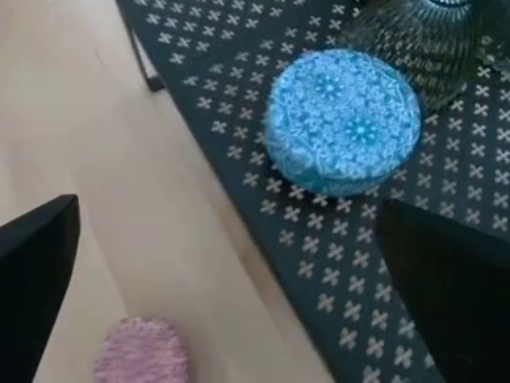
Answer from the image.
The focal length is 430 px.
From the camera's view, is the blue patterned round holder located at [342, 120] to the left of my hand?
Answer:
Nope
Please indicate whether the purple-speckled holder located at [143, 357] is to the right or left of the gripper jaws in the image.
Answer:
Left
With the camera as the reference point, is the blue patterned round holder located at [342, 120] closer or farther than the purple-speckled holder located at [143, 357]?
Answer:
Closer
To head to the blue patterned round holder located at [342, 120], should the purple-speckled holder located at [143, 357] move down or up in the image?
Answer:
Up
